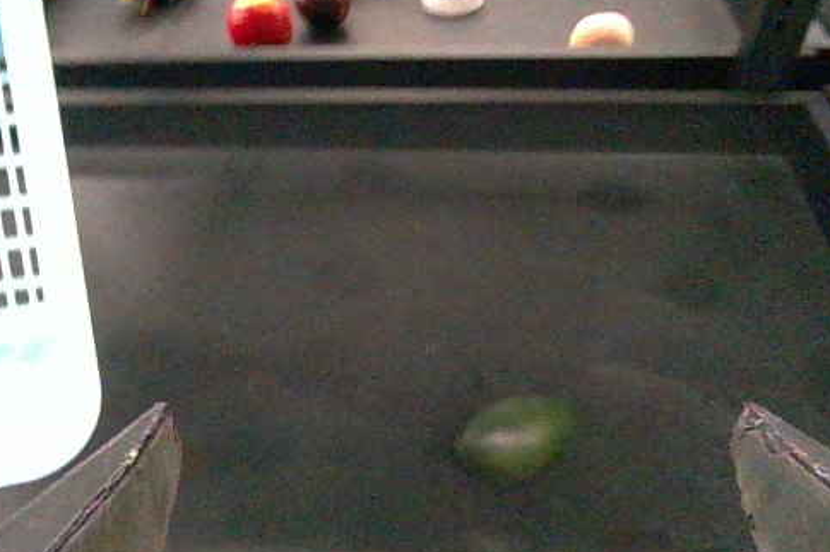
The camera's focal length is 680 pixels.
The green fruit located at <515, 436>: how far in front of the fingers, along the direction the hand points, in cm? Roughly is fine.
roughly 28 centimeters

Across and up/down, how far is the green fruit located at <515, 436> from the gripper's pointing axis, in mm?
right by 83 millimeters, then down by 274 millimeters

